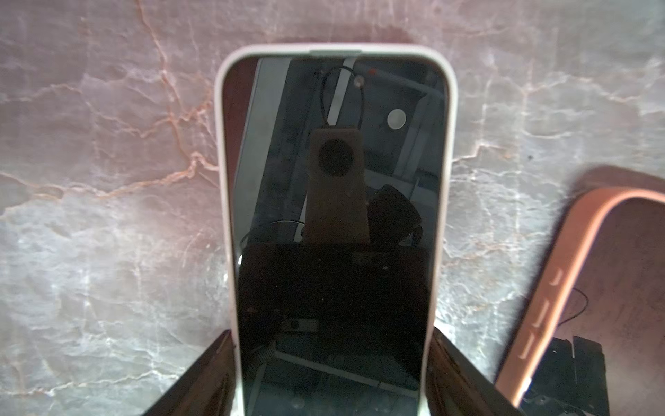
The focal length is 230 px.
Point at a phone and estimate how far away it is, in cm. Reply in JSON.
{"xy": [336, 119], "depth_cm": 8.0}
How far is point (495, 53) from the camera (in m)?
0.081
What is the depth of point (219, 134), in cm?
8.0
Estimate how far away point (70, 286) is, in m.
0.096
